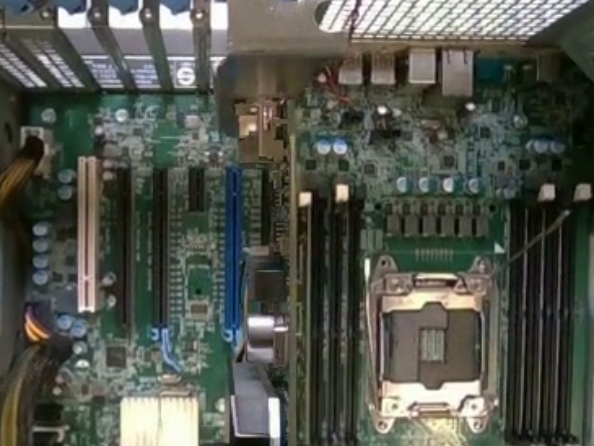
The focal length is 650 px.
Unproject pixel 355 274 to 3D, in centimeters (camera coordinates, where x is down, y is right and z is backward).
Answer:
(2.9, 3.2, -37.0)

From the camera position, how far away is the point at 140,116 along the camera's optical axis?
1.177 feet

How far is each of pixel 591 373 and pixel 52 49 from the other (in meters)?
0.34

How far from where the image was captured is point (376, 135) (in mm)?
375

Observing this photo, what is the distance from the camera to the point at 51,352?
283 mm

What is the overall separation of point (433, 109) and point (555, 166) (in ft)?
0.26

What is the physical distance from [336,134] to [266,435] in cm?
25.9

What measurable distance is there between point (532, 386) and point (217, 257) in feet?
0.64

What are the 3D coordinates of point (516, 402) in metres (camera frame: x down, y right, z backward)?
(0.104, 0.125, -0.381)

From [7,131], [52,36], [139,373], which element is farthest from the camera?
[139,373]

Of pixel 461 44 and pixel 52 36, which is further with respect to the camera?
pixel 461 44

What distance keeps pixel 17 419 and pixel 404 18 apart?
0.812 feet

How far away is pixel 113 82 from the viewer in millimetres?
338

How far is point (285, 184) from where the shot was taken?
36.7cm

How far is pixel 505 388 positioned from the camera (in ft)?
1.25

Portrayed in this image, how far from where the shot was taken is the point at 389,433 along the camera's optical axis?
37.4cm

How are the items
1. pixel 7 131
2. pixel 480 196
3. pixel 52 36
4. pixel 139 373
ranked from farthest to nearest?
pixel 480 196 → pixel 139 373 → pixel 7 131 → pixel 52 36

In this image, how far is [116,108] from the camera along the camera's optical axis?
1.172ft

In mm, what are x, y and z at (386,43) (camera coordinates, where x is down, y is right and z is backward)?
(-91, 44, -342)

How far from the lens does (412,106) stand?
0.38 meters

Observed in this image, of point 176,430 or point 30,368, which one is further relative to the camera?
point 176,430

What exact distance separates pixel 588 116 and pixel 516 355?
14.3cm

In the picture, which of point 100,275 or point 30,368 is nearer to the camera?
point 30,368
